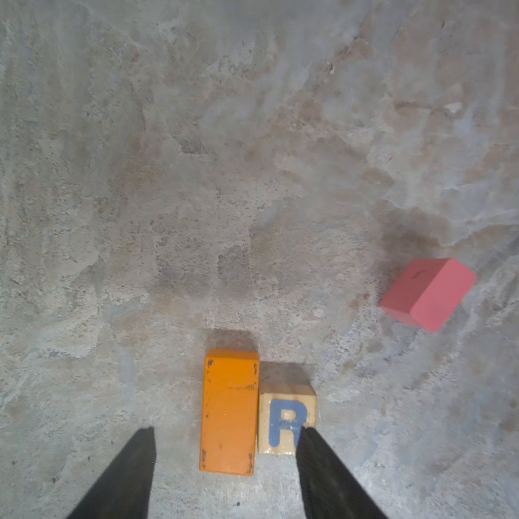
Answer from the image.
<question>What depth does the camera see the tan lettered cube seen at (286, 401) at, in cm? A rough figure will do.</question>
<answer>I'd say 15 centimeters.</answer>
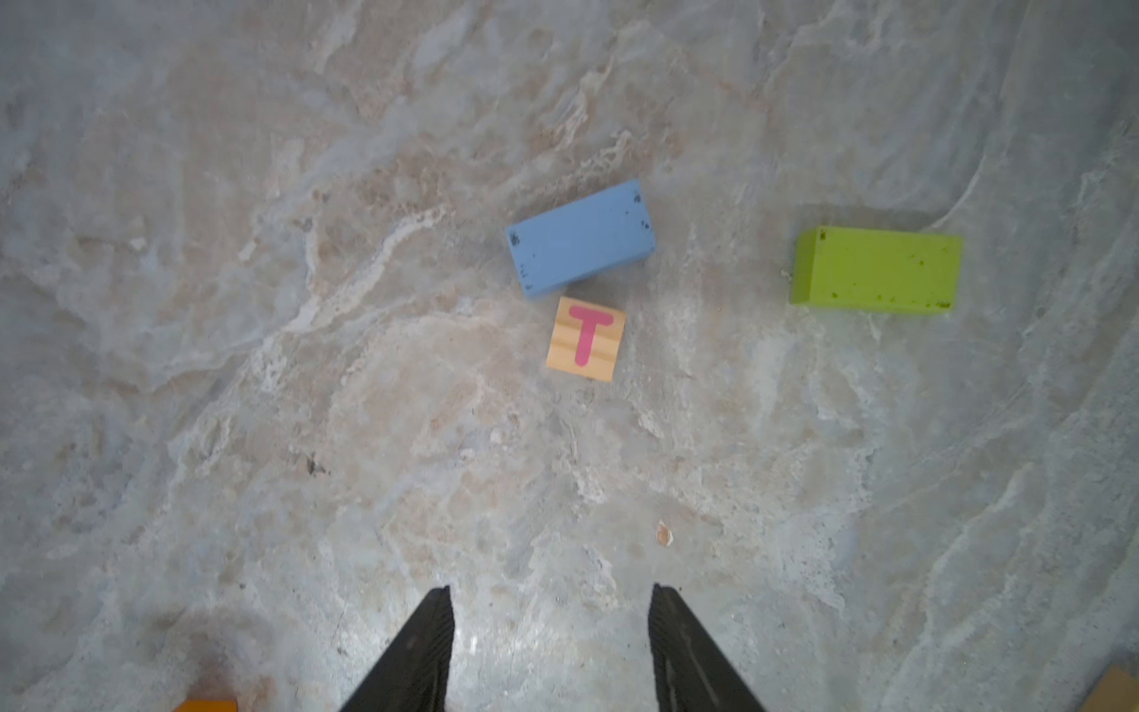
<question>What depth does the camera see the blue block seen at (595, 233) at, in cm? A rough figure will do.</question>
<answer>I'd say 17 centimeters.</answer>
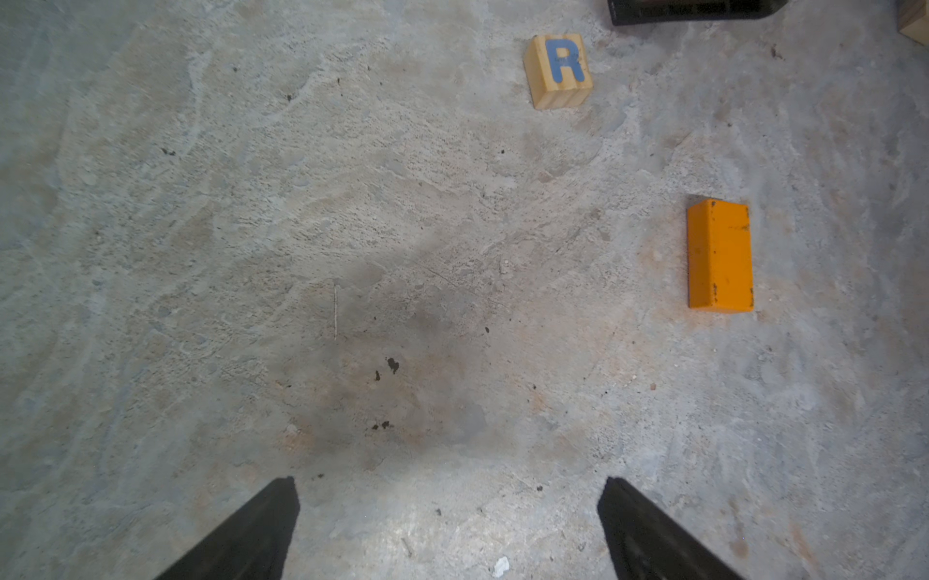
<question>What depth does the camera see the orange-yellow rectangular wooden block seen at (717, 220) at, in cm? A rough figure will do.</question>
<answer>I'd say 18 centimeters.</answer>
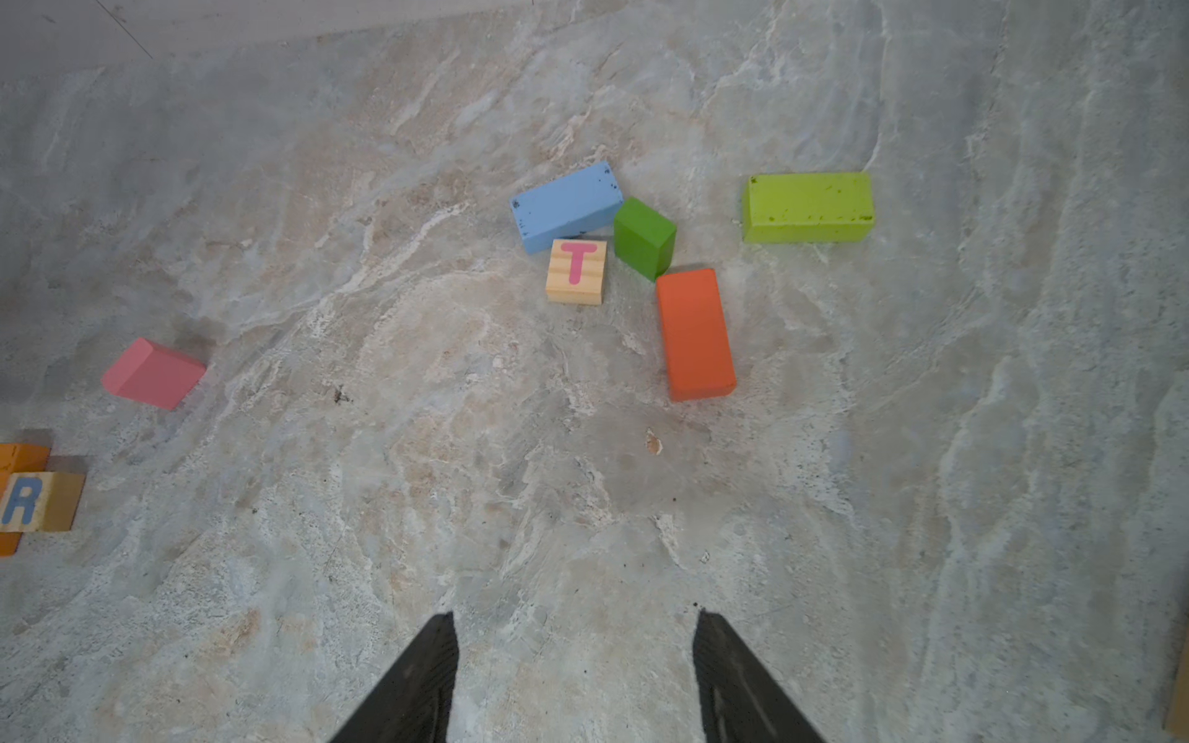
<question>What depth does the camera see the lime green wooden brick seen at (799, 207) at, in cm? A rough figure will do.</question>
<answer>I'd say 22 centimeters.</answer>
